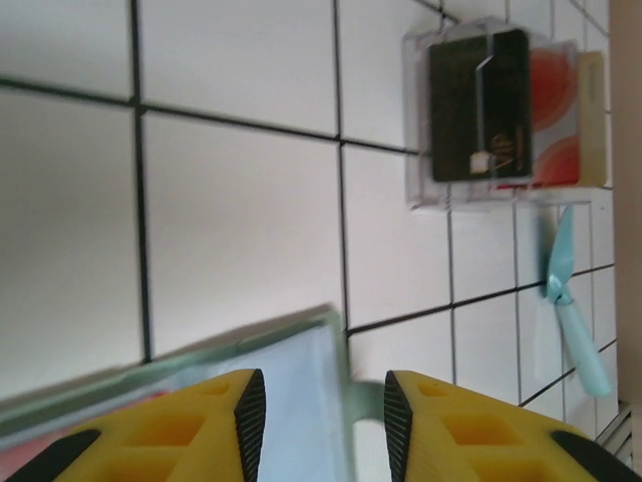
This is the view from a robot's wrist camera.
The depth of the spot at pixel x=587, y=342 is 0.38m.
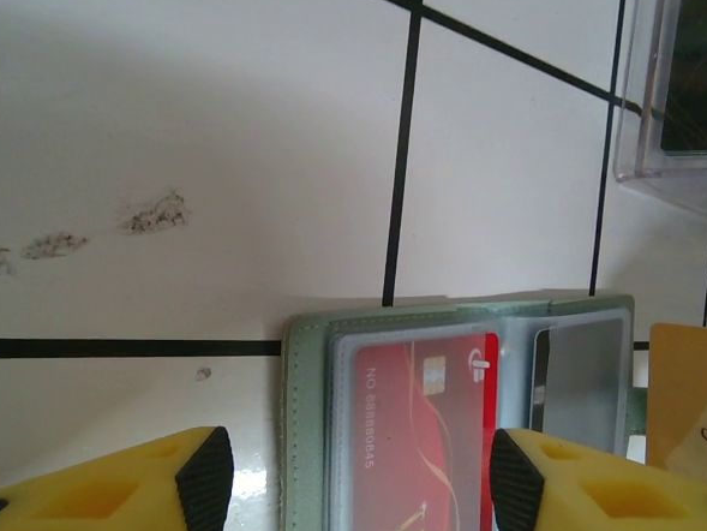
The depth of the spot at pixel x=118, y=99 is 0.10m.
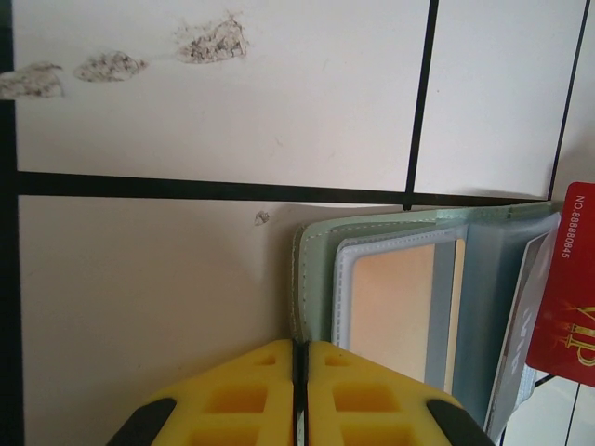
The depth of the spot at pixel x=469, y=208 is 0.13m.
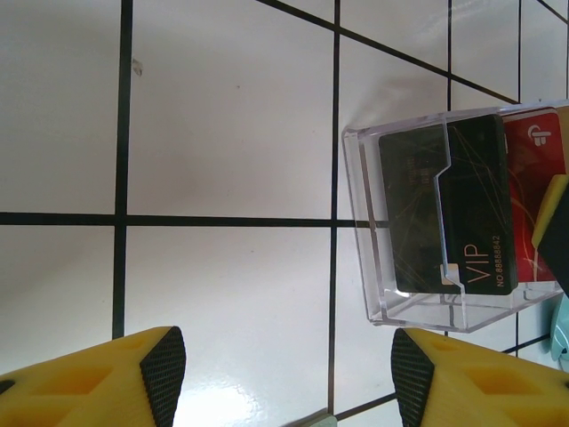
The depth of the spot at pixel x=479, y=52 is 0.25m.
